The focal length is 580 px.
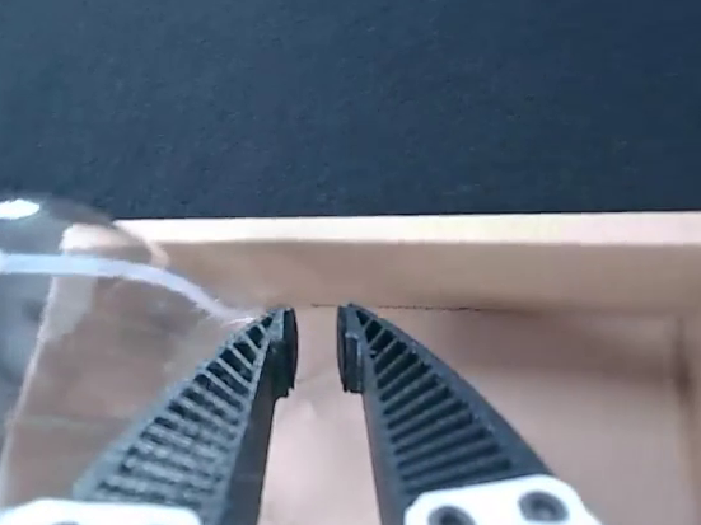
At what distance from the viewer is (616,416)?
142mm

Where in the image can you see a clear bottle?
(40, 284)

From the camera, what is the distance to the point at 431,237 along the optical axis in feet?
0.391

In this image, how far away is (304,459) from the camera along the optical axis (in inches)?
6.47

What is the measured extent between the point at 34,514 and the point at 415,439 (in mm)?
54

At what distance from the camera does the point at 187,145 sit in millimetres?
216

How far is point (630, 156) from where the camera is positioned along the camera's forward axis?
162 millimetres

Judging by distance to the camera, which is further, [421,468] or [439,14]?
[439,14]

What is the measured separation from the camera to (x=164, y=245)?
0.143 m

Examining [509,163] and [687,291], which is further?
[509,163]

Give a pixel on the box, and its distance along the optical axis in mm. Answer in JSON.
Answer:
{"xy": [485, 262], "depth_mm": 126}

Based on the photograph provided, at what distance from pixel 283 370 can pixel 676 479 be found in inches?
3.71

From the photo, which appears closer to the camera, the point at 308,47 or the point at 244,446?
the point at 244,446

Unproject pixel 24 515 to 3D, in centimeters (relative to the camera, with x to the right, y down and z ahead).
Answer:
(-4.2, 3.3, 7.6)

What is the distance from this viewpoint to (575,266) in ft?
0.395

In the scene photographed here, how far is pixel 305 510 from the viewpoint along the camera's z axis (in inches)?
6.30

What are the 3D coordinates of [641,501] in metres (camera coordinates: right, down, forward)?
(0.067, 0.055, 0.136)

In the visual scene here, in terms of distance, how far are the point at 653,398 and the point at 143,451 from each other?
11.7 centimetres

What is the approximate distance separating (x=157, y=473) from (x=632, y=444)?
0.362ft
